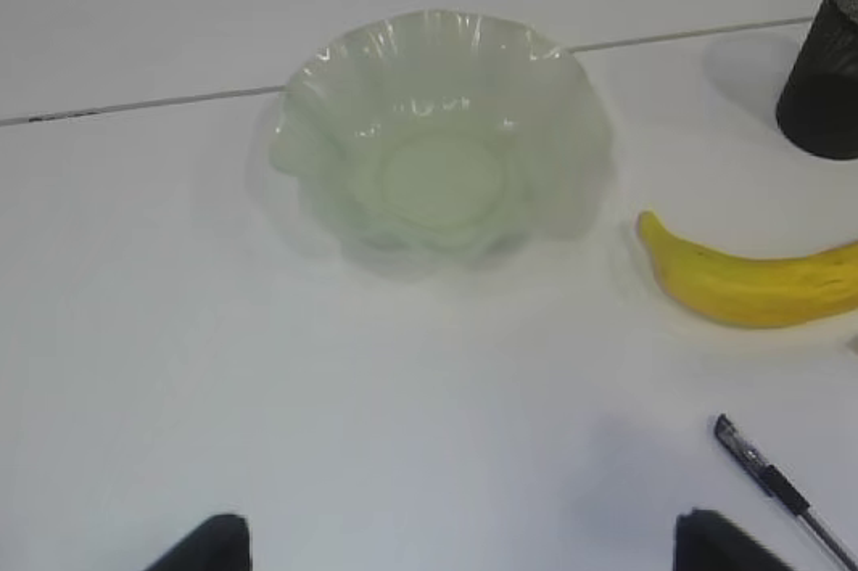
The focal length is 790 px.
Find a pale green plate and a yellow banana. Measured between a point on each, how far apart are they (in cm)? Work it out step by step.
Pale green plate: at (440, 129), depth ~ 58.3 cm
Yellow banana: at (738, 290), depth ~ 47.4 cm
Difference in the image plane ~ 22.0 cm
Depth difference = 58.3 - 47.4 = 10.9 cm
Straight-line distance = sqrt(difference in the image plane**2 + depth difference**2) = sqrt(22.0**2 + 10.9**2) = 24.6 cm
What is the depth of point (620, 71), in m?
0.614
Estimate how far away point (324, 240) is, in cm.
53.7
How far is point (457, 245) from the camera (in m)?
0.531
